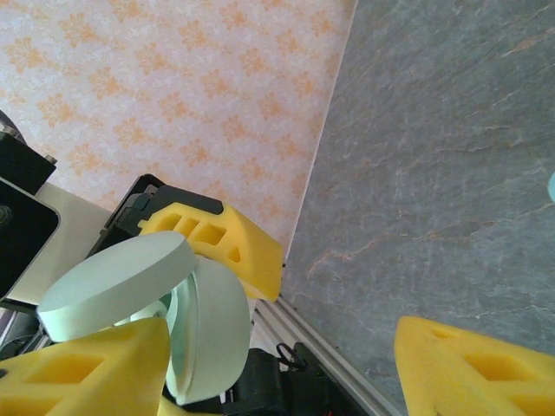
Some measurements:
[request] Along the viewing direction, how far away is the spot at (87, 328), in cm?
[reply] 7.1 cm
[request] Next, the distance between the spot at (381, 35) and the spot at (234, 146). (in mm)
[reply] 343 mm
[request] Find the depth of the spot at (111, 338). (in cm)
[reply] 7.7 cm
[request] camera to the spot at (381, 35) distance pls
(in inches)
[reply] 22.3 in
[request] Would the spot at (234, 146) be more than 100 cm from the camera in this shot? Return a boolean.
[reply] False
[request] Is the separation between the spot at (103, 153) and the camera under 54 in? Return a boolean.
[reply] True
